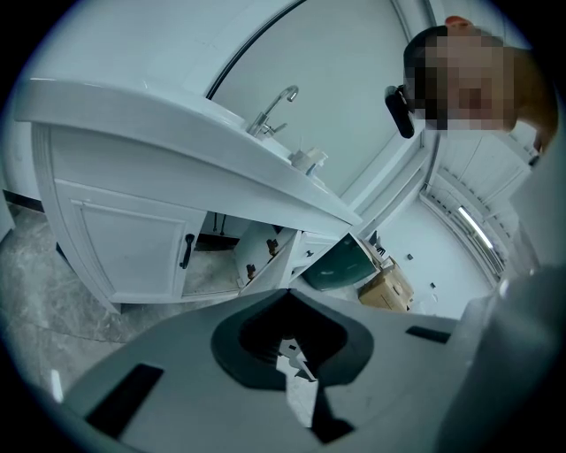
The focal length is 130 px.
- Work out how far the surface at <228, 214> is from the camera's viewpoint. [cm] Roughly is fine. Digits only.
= 25
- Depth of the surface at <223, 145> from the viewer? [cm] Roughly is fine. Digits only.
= 14
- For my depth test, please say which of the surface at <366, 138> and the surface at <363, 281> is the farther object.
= surface at <363, 281>
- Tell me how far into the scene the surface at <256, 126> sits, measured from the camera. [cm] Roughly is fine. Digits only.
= 49
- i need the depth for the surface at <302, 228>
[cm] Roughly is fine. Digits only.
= 41
